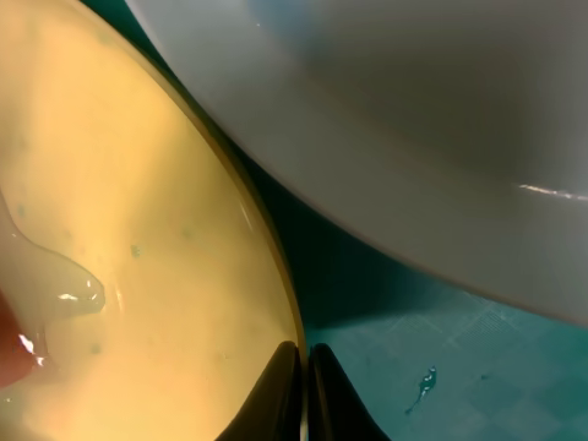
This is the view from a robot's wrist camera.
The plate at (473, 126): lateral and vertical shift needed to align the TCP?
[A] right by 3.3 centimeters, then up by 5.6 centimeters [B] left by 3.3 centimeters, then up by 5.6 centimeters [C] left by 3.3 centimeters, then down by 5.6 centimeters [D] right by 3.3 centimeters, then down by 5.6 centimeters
[A] right by 3.3 centimeters, then up by 5.6 centimeters

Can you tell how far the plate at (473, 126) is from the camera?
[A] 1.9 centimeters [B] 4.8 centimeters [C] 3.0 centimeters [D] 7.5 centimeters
[D] 7.5 centimeters

